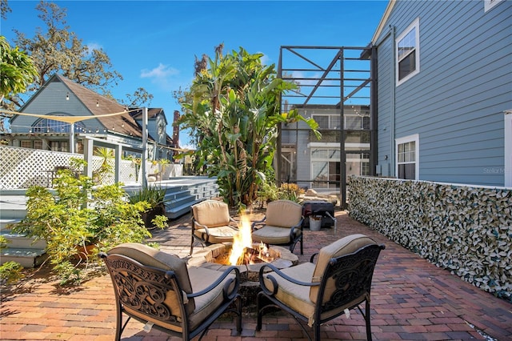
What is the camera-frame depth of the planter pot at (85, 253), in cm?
409.4
